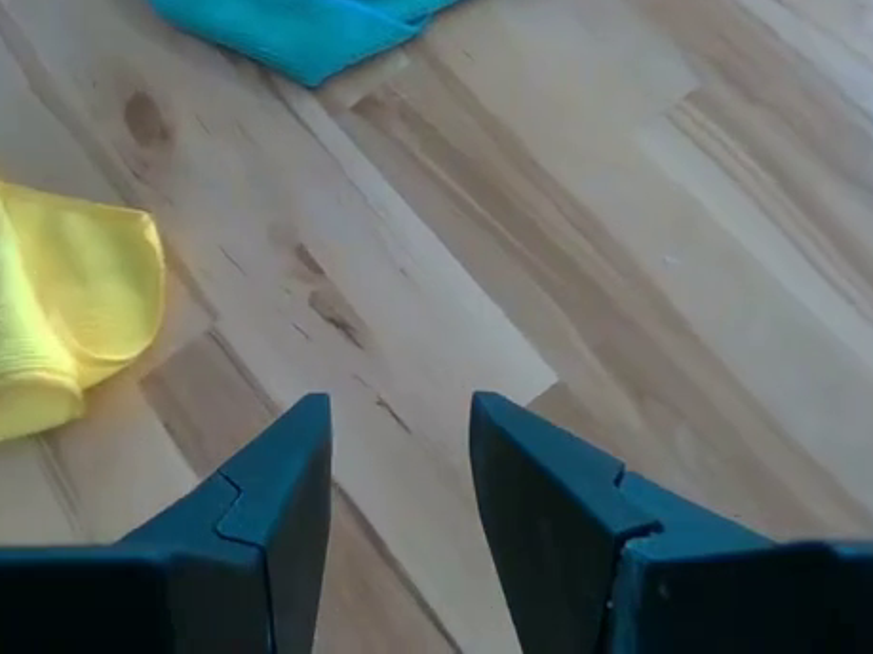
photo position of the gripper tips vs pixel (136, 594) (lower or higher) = higher
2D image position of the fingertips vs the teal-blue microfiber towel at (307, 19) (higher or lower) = lower
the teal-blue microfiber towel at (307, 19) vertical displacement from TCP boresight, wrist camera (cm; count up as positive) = +8.1
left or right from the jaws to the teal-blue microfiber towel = left
